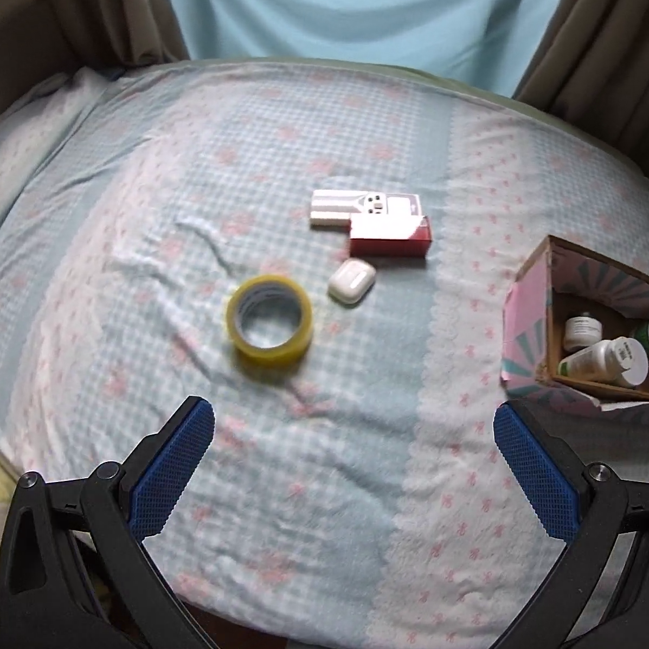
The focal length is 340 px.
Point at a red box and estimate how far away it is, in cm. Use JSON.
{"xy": [374, 234], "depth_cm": 40.5}
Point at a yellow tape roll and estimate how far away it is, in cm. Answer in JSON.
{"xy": [263, 288], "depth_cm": 37.6}
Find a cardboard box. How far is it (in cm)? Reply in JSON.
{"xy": [564, 281], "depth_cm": 39.3}
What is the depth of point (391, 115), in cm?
55.8
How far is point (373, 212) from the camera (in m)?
0.443
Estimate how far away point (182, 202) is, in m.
0.455
